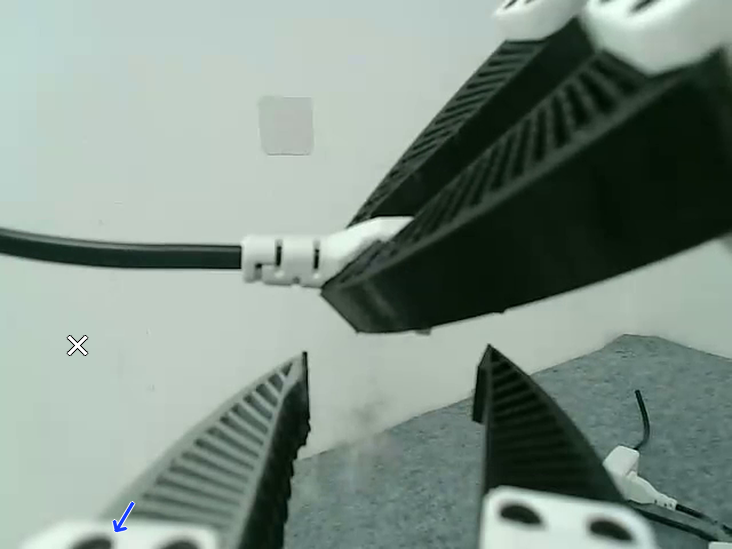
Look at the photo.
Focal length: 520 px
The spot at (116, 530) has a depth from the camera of 75 millimeters.
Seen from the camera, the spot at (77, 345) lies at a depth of 468 millimeters.
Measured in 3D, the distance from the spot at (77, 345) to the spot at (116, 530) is 453 millimeters.
